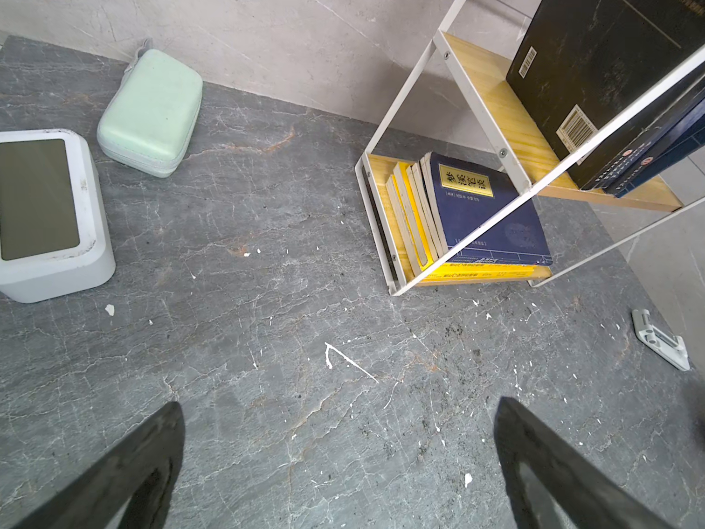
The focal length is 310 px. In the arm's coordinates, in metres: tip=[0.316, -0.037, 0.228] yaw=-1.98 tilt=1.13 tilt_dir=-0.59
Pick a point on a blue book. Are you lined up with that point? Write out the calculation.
Blue book: at (467, 190)
Going straight down, the gripper lands at: (246, 467)
Gap right in the image ≈ 0.225 m
Gap up in the image ≈ 0.278 m
Image right, in the arm's axes = (cos(yaw), sin(yaw)) = (cos(-1.98), sin(-1.98)) = (-0.398, -0.917)
Image up, in the arm's axes = (-sin(yaw), cos(yaw)) = (0.917, -0.398)
Move = gap right · image right + gap up · image up = 0.225 · (-0.398, -0.917) + 0.278 · (0.917, -0.398) = (0.165, -0.317) m
Target = tip + move = (0.316, -0.037) + (0.165, -0.317) = (0.481, -0.354) m
Distance to move = √(0.165² + (-0.317)²) = 0.357 m
Lined up (within 0.02 m)? 0.357 ≥ 0.02, so no
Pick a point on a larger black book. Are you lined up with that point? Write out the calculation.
Larger black book: at (610, 32)
Going straight down, the gripper lands at: (246, 467)
Gap right in the image ≈ 0.186 m
Gap up in the image ≈ 0.234 m
Image right, in the arm's axes = (cos(yaw), sin(yaw)) = (cos(-1.98), sin(-1.98)) = (-0.398, -0.917)
Image up, in the arm's axes = (-sin(yaw), cos(yaw)) = (0.917, -0.398)
Move = gap right · image right + gap up · image up = 0.186 · (-0.398, -0.917) + 0.234 · (0.917, -0.398) = (0.141, -0.264) m
Target = tip + move = (0.316, -0.037) + (0.141, -0.264) = (0.457, -0.301) m
Distance to move = √(0.141² + (-0.264)²) = 0.299 m
Lined up (within 0.02 m)? 0.299 ≥ 0.02, so no
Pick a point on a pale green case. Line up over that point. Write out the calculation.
Pale green case: at (144, 131)
Going straight down, the gripper lands at: (246, 467)
Gap right in the image ≈ -0.153 m
Gap up in the image ≈ 0.266 m
Image right, in the arm's axes = (cos(yaw), sin(yaw)) = (cos(-1.98), sin(-1.98)) = (-0.398, -0.917)
Image up, in the arm's axes = (-sin(yaw), cos(yaw)) = (0.917, -0.398)
Move = gap right · image right + gap up · image up = -0.153 · (-0.398, -0.917) + 0.266 · (0.917, -0.398) = (0.305, 0.034) m
Target = tip + move = (0.316, -0.037) + (0.305, 0.034) = (0.621, -0.003) m
Distance to move = √(0.305² + 0.034²) = 0.307 m
Lined up already (within 0.02 m)? 0.307 ≥ 0.02, so no
